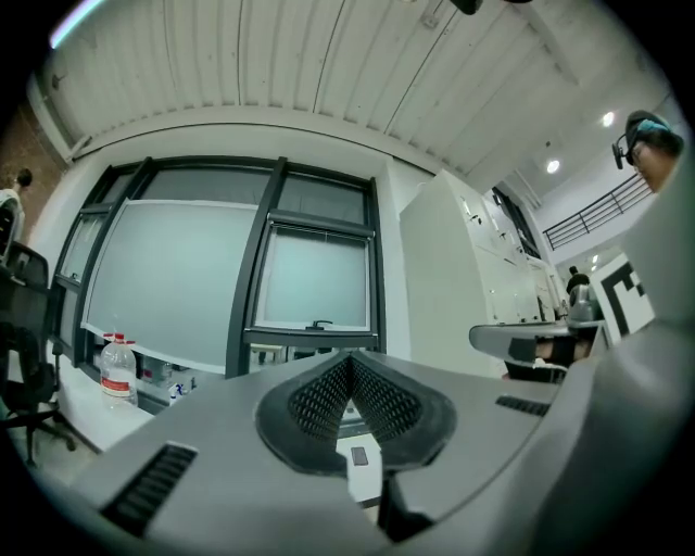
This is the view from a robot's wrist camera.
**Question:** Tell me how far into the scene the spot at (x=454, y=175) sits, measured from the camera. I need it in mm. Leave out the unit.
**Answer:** 1607

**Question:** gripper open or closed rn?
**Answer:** Closed, or nearly so.

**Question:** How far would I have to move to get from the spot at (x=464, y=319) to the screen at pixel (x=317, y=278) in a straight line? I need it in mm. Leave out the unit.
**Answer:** 920

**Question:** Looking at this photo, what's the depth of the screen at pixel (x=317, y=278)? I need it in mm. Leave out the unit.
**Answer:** 1160

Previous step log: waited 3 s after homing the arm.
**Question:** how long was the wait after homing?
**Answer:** 3 s

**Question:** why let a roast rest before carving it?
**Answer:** Resting lets the juices settle back into the meat, so less runs out when you cut it.

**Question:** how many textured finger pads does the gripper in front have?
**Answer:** It has two textured finger pads.

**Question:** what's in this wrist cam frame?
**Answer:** A fisheye view past a gripper with dark textured fingers, showing an indoor room with dark-framed windows, tall white cabinets, a clear plastic jug and a few people.

